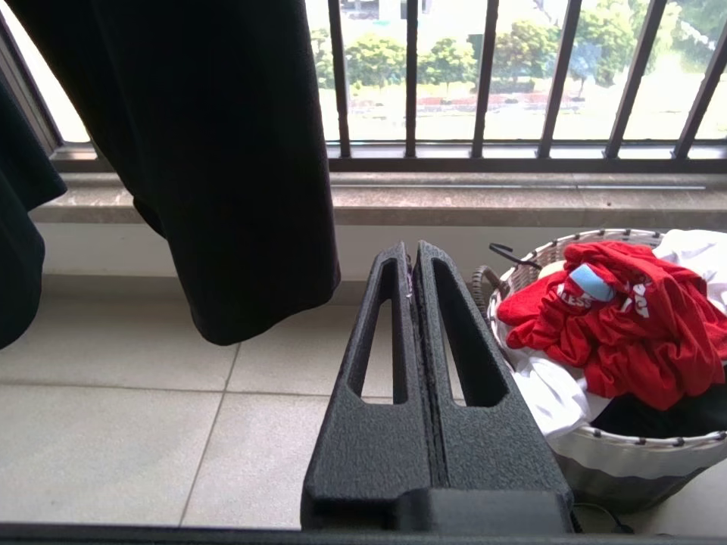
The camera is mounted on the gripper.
Of the spot at (647, 25) and the basket at pixel (677, 440), the one nearer the lens is the basket at pixel (677, 440).
Of the spot at (523, 329) and the spot at (228, 425), the more distant from the viewpoint is the spot at (228, 425).
The photo places the spot at (544, 131) at a depth of 89.4 cm.
The real-world distance between the spot at (64, 283) and the basket at pixel (677, 440) is approximately 121.2 cm.
